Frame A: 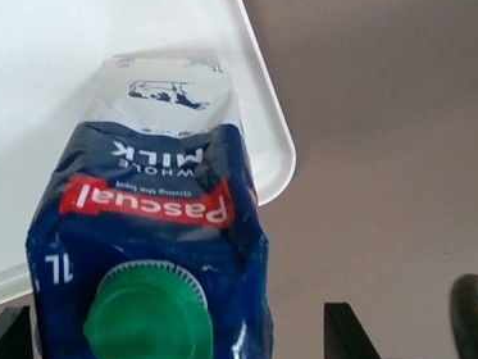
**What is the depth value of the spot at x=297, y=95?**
32.6 cm

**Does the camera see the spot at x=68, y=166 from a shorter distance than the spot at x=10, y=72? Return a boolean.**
True

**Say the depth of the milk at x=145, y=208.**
15.3 cm

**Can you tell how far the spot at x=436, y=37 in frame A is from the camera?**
32.0 cm

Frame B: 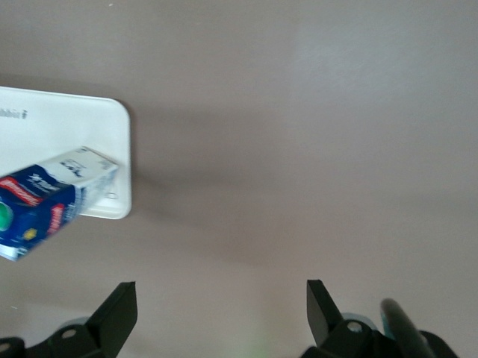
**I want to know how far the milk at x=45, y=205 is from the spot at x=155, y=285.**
30.0 cm

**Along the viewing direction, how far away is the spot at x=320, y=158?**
47.4 cm

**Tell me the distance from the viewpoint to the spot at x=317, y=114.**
45.4 cm

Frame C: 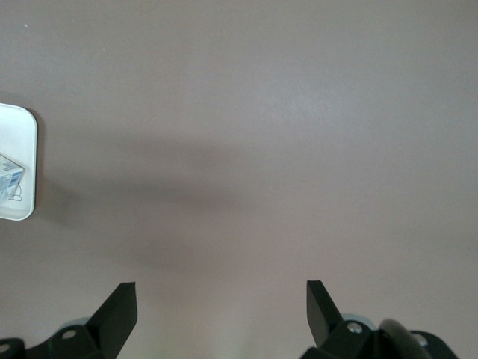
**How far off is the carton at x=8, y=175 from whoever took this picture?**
50.5 cm

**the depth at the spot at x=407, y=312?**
58.3 cm

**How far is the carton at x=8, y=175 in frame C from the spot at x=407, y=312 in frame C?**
80.2 cm

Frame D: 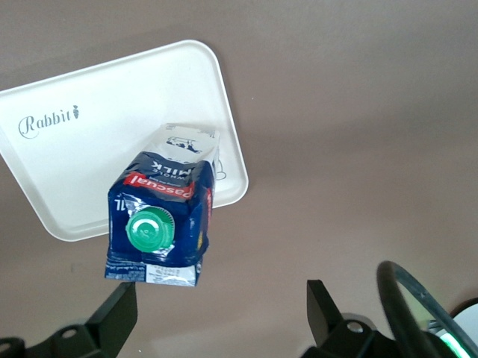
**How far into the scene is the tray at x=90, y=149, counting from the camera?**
38.3 cm

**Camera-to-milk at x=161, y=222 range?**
19.6 cm

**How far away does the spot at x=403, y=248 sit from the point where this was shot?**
46.4 cm

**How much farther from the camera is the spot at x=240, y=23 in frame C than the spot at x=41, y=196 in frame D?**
8.1 cm

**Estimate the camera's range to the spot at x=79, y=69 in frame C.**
50.9 cm

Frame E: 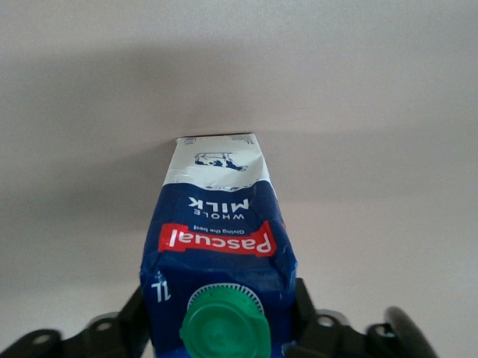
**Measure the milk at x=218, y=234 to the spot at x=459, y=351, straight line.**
54.7 cm

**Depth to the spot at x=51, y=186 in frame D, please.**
40.1 cm

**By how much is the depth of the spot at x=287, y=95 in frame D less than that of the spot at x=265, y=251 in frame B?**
16.6 cm

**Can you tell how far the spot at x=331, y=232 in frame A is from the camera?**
37.6 cm

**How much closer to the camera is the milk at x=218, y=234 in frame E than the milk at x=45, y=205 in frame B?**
20.2 cm

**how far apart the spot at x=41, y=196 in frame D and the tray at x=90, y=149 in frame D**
10.8 cm

